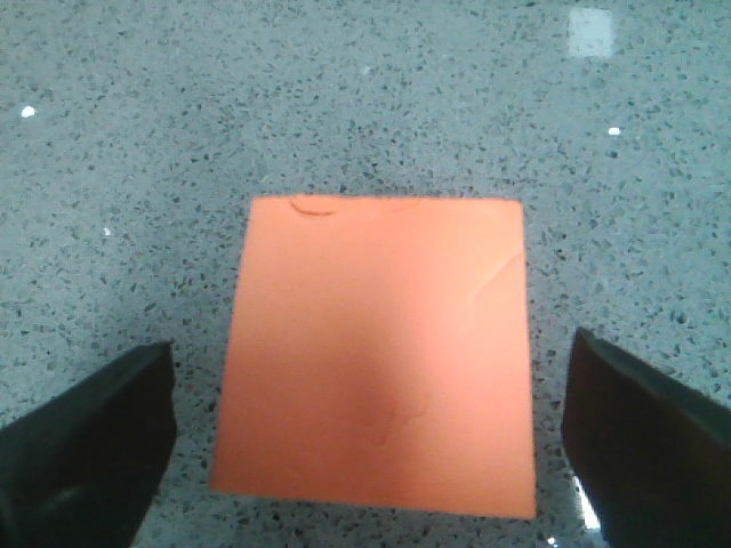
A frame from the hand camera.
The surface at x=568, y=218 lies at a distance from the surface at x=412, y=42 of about 8.7 cm.
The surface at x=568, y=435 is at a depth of 10.3 cm.
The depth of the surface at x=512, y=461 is 9.6 cm.
